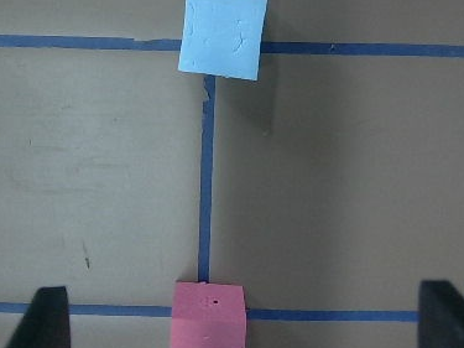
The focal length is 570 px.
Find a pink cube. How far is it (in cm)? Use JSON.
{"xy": [208, 331], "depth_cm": 44.8}
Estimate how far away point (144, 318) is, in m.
0.513
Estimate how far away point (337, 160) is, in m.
0.489
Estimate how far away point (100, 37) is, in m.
0.474
